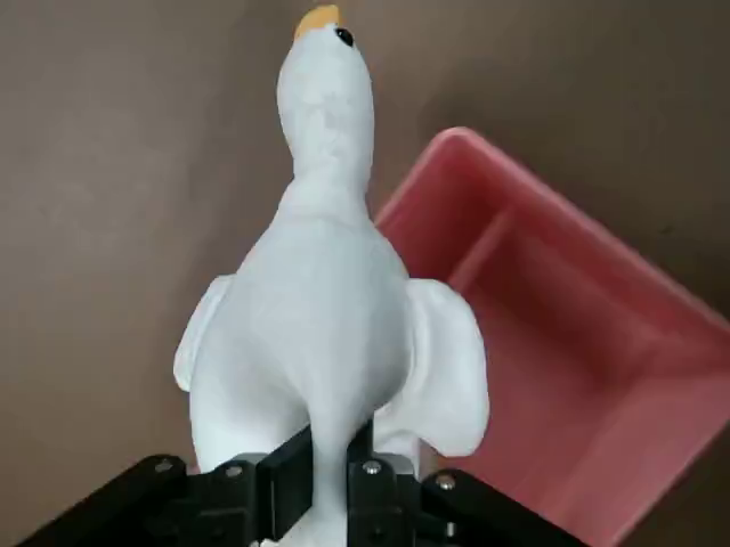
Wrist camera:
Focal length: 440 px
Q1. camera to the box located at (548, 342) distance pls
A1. The camera is 14.2 in from the box located at (548, 342).

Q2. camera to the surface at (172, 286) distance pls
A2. The camera is 14.8 in from the surface at (172, 286).

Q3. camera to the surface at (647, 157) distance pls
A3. The camera is 13.5 in from the surface at (647, 157).

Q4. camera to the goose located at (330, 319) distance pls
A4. The camera is 5.8 in from the goose located at (330, 319).

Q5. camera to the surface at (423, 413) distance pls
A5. The camera is 6.3 in from the surface at (423, 413).

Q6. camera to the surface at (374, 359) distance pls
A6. The camera is 5.8 in from the surface at (374, 359).

